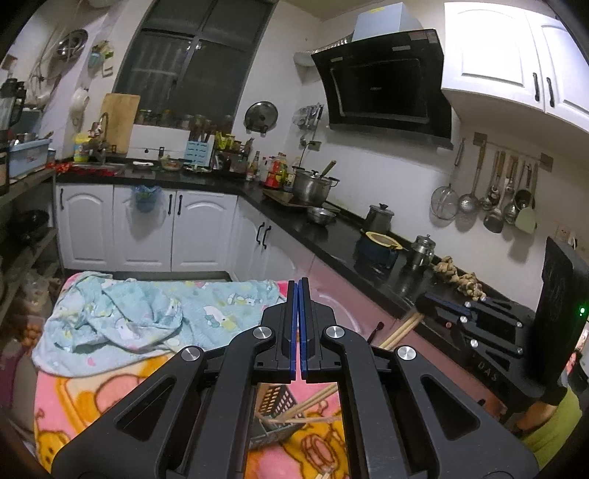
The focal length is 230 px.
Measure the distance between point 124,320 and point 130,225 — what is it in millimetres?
976

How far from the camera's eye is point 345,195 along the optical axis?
1.444m

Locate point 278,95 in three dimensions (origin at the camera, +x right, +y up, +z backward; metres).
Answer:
(-0.141, 1.272, -1.794)

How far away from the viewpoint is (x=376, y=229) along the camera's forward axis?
109.2 centimetres

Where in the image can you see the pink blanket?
[92, 391]

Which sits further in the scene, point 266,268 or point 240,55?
point 240,55

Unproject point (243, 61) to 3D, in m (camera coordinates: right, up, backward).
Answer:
(-0.460, 1.558, -1.569)

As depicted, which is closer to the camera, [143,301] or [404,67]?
[143,301]

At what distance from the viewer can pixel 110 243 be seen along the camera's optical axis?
1073 millimetres

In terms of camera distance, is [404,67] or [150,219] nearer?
[404,67]

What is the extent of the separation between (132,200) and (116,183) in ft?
0.477

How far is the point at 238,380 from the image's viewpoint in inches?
2.16

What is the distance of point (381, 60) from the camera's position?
83.4 cm

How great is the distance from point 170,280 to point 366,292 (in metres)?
1.338

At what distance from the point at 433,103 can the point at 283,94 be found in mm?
1454

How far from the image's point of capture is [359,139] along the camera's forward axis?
4.446ft

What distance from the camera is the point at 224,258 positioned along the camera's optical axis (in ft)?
5.178

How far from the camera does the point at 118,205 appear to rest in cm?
102.6
